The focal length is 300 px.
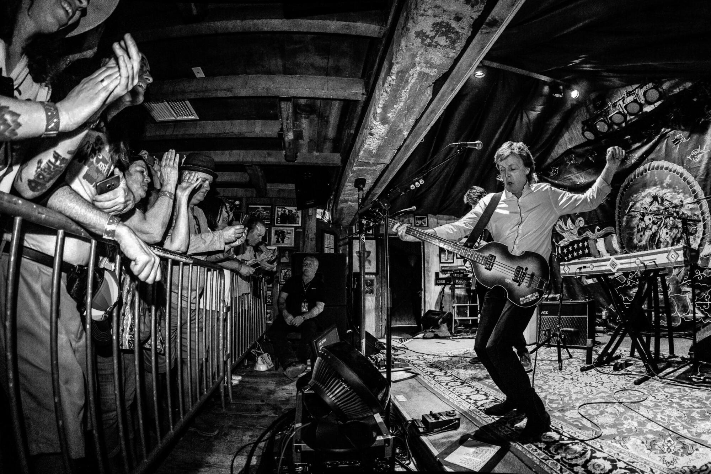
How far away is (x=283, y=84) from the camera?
9.96 ft

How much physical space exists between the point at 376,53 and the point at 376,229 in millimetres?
4309

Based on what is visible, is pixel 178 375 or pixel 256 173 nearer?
pixel 178 375

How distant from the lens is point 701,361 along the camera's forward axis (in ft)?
10.1

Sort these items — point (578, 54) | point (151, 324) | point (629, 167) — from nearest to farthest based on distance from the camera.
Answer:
point (151, 324) → point (578, 54) → point (629, 167)

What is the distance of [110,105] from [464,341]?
19.6 feet

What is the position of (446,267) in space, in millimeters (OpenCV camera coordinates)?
(2308, 765, 7637)

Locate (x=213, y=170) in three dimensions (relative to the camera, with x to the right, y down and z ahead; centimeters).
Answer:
(-129, -60, 273)

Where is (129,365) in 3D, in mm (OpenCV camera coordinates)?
(-1438, 816, 1923)

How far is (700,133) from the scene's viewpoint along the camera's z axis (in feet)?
11.9

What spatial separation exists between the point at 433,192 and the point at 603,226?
284 centimetres

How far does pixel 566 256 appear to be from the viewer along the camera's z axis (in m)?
5.64

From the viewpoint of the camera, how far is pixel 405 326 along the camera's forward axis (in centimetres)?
772

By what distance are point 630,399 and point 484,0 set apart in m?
3.15

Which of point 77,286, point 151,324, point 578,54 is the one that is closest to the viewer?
point 77,286

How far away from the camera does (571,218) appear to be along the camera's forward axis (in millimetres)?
5496

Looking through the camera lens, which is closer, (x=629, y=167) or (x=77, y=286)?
(x=77, y=286)

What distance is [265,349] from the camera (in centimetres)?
461

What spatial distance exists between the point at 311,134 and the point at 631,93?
14.9 ft

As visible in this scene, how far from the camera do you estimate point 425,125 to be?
3.03 meters

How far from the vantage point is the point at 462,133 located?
455 centimetres

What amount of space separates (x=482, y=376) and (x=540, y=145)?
4.18 meters
